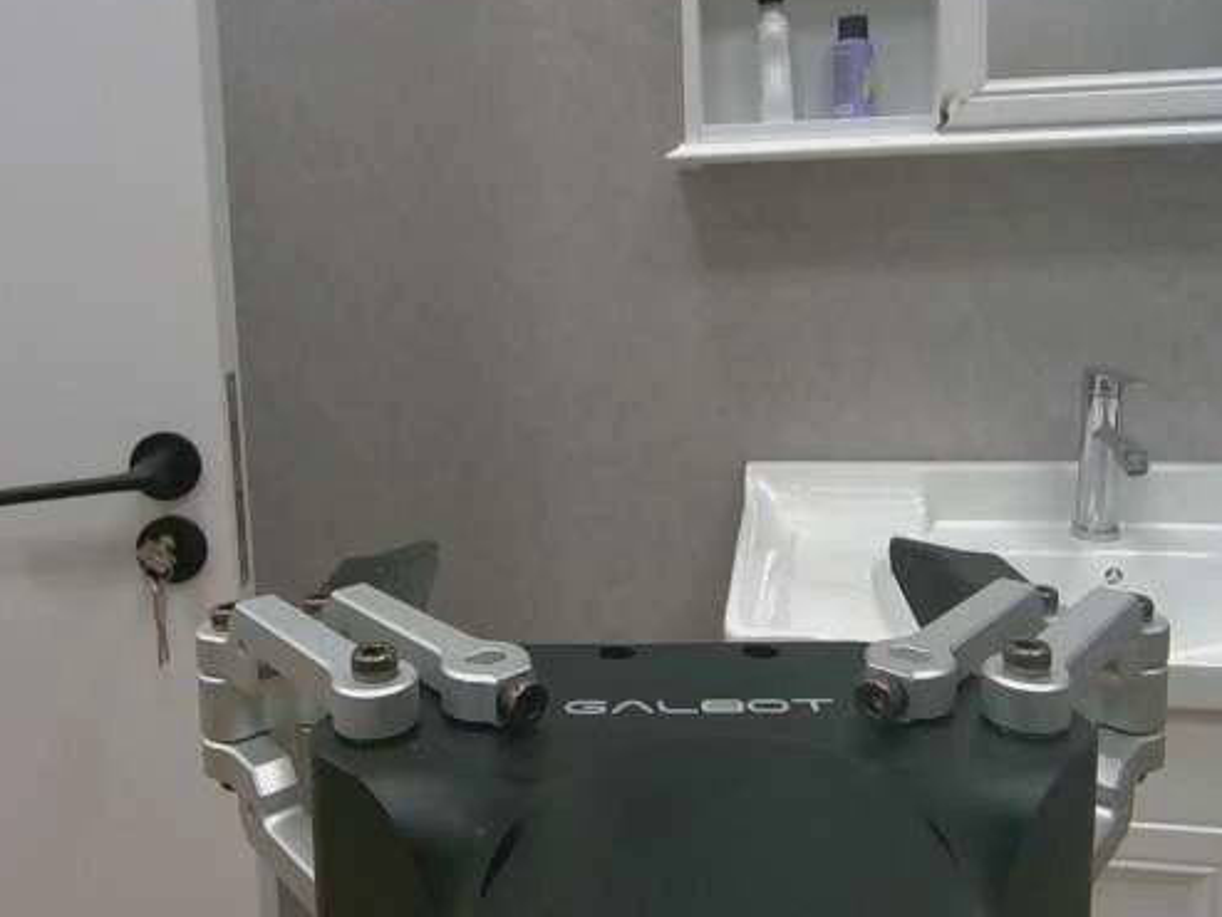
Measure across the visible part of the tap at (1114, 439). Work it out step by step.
Physical size ≈ 19.6 cm
Opposite edges: (1107, 538), (1119, 370)
Size in pixels = √((1119 − 1107)² + (538 − 370)²) = 168 px
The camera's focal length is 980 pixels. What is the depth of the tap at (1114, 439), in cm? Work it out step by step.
Distance from the camera = focal length × physical size ÷ size in pixels = 980 × 19.6 ÷ 168 = 114.3 cm
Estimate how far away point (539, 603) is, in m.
1.31
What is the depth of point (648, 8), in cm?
121.3
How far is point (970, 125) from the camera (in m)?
1.05
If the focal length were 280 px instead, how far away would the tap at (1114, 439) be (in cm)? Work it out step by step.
Distance from the camera = focal length × physical size ÷ size in pixels = 280 × 19.6 ÷ 168 = 32.7 cm
